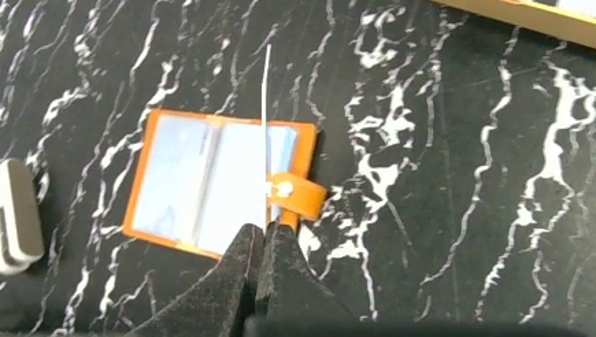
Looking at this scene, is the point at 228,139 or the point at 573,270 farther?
the point at 228,139

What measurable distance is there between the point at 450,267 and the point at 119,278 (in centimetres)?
26.9

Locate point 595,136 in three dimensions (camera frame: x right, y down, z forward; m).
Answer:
(0.157, -0.017, 0.313)

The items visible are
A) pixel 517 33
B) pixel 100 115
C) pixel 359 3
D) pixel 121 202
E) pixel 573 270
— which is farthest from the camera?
pixel 100 115

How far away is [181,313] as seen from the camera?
8.8 centimetres

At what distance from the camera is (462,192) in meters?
0.345

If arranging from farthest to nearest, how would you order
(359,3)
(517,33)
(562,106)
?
(359,3) → (517,33) → (562,106)

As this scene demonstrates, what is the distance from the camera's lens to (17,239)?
1.697 ft

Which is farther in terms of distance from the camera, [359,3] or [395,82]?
[359,3]

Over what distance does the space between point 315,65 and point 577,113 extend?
0.177 m

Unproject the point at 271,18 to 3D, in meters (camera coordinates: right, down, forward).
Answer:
(-0.020, -0.115, 0.454)

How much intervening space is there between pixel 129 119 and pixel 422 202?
10.97 inches

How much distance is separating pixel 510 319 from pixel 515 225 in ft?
0.166

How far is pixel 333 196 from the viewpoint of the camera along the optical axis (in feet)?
1.276

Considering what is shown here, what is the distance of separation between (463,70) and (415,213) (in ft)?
0.300

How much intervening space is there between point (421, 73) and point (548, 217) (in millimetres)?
119

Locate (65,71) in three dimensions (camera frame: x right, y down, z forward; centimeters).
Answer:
(-23.0, -9.5, 58.2)

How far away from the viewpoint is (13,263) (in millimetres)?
522

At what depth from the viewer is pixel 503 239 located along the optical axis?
326mm

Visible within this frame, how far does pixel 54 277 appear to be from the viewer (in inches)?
20.46

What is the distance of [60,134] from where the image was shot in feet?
1.846

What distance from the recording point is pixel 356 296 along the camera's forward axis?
0.365m

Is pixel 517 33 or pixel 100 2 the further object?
pixel 100 2
